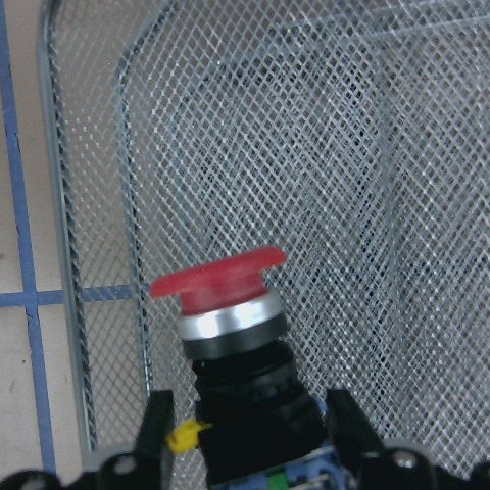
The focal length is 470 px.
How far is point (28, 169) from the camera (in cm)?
33.8
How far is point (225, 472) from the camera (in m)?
0.175
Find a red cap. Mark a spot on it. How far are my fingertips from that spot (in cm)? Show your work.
Where the fingertips would meet: pixel (248, 416), depth ≈ 16.0 cm
Red cap: pixel (230, 281), depth ≈ 17.7 cm
Ahead = object depth − fingertip depth = 17.7 − 16.0 = 1.7 cm
Right of the fingertips ≈ -0.6 cm
Down from the fingertips ≈ -4.4 cm
Distance = √(ahead² + right² + down²) = √(1.7² + (-0.6)² + (-4.4)²) = 4.8 cm
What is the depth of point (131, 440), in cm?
33.1
